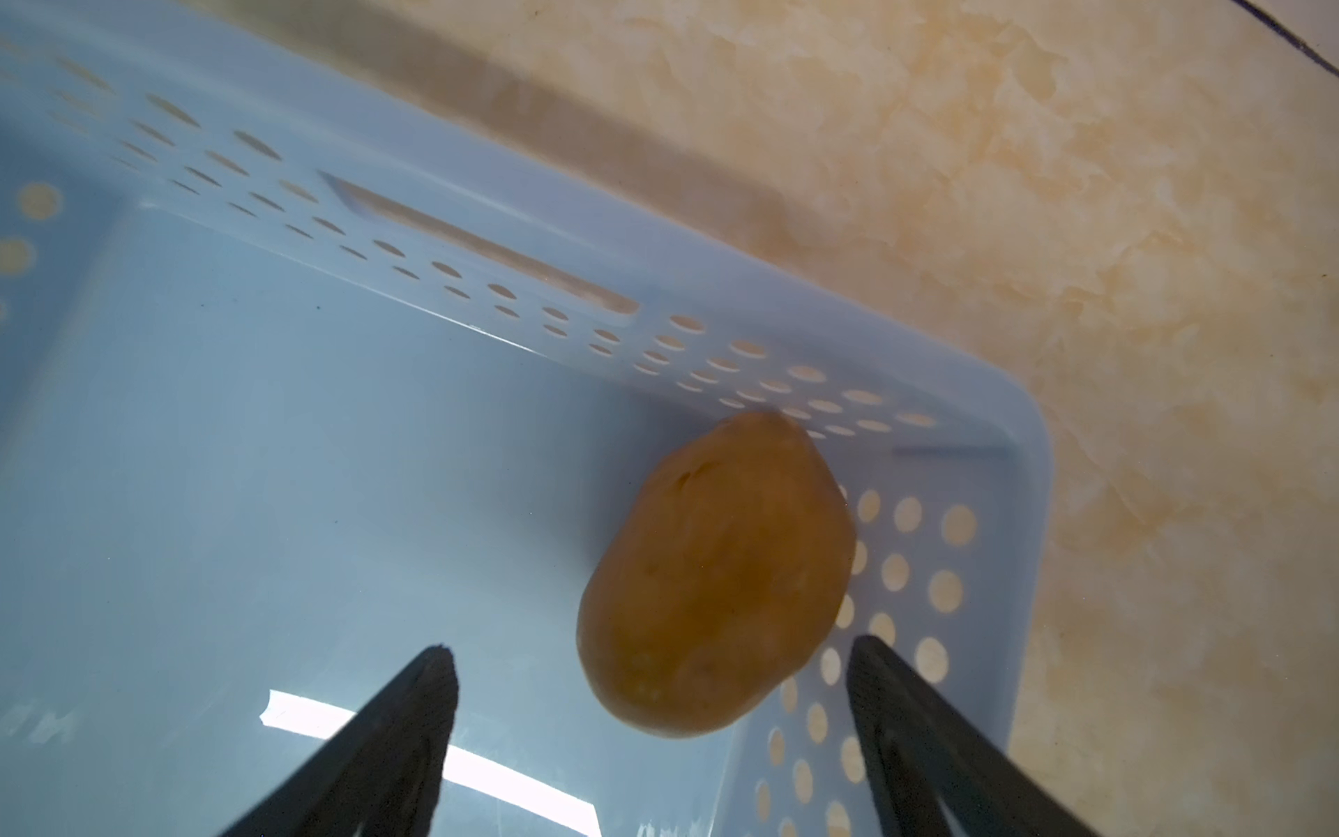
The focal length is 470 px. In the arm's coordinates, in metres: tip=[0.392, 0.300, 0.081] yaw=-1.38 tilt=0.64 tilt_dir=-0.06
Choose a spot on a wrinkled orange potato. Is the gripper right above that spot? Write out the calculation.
Wrinkled orange potato: at (718, 582)
Going straight down, the gripper lands at: (642, 639)
Gap right in the picture ≈ 0.018 m
Gap up in the picture ≈ 0.013 m
Picture right, in the arm's axes = (cos(yaw), sin(yaw)) = (cos(-1.38), sin(-1.38)) = (0.190, -0.982)
Picture up, in the arm's axes = (-sin(yaw), cos(yaw)) = (0.982, 0.190)
Move = gap right × picture right + gap up × picture up = 0.018 × (0.190, -0.982) + 0.013 × (0.982, 0.190) = (0.016, -0.015) m
Goal = tip + move = (0.392, 0.300) + (0.016, -0.015) = (0.408, 0.285) m
Length of the move = √(0.016² + (-0.015)²) = 0.022 m
Lined up (within 0.02 m)? 0.022 ≥ 0.02, so no
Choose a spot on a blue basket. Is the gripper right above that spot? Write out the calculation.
Blue basket: at (314, 475)
Going straight down, the gripper lands at: (642, 639)
Gap right in the picture ≈ -0.095 m
Gap up in the picture ≈ 0.036 m
Picture right, in the arm's axes = (cos(yaw), sin(yaw)) = (cos(-1.38), sin(-1.38)) = (0.190, -0.982)
Picture up, in the arm's axes = (-sin(yaw), cos(yaw)) = (0.982, 0.190)
Move = gap right × picture right + gap up × picture up = -0.095 × (0.190, -0.982) + 0.036 × (0.982, 0.190) = (0.017, 0.100) m
Goal = tip + move = (0.392, 0.300) + (0.017, 0.100) = (0.409, 0.400) m
Length of the move = √(0.017² + 0.100²) = 0.101 m
Lined up (within 0.02 m)? 0.101 ≥ 0.02, so no
